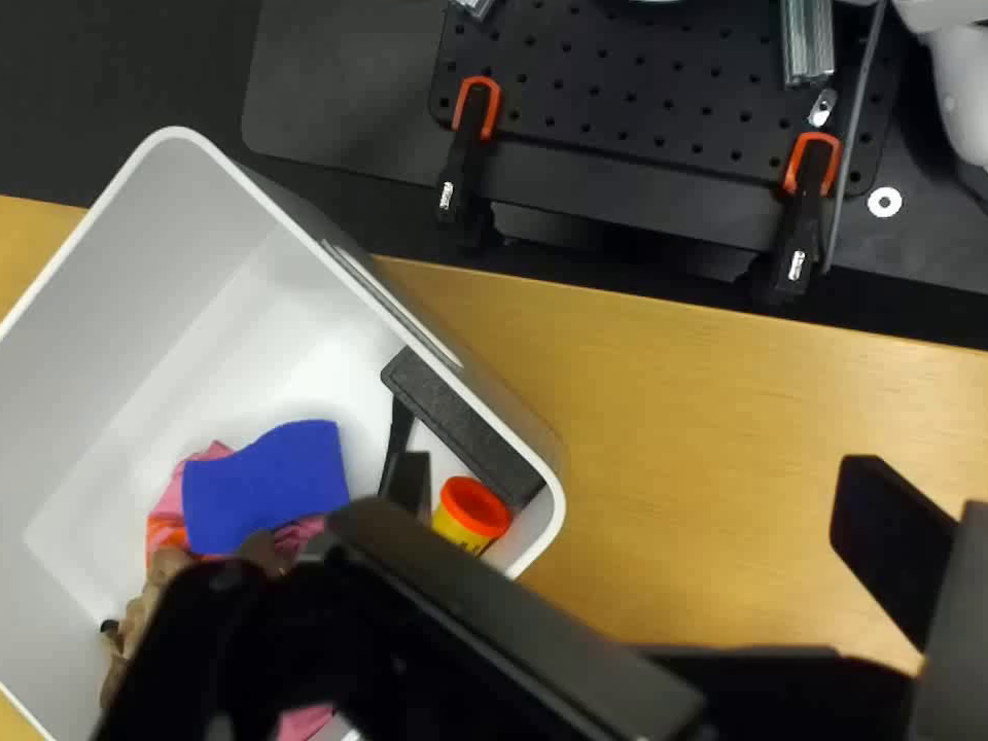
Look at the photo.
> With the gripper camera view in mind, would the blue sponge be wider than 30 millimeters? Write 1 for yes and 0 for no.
1
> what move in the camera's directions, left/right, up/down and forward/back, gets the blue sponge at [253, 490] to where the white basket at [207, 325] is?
46 millimeters to the left, 116 millimeters up, 38 millimeters forward.
